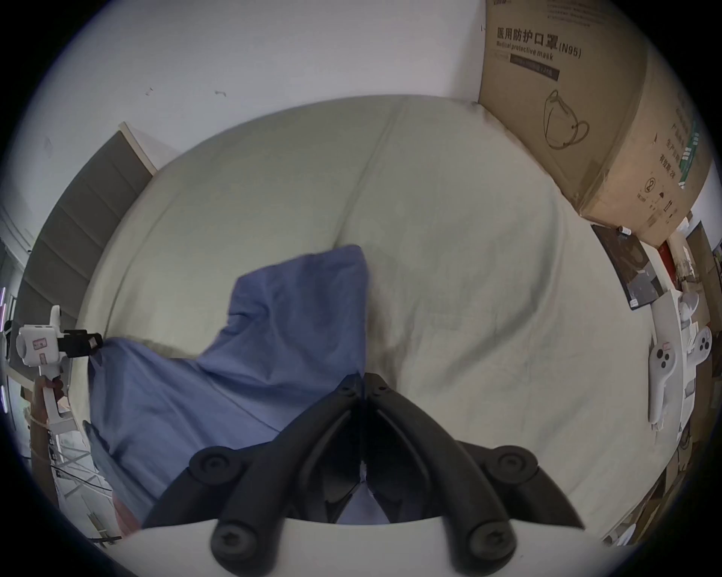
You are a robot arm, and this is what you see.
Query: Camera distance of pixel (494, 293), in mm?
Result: About 183 millimeters.
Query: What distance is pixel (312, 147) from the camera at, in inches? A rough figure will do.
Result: About 14 inches.
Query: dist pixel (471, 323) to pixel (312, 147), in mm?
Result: About 395 millimeters.
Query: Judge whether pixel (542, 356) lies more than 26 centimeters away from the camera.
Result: No.
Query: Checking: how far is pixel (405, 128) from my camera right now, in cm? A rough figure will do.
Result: About 35 centimeters.
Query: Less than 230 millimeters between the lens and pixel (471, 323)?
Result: Yes.
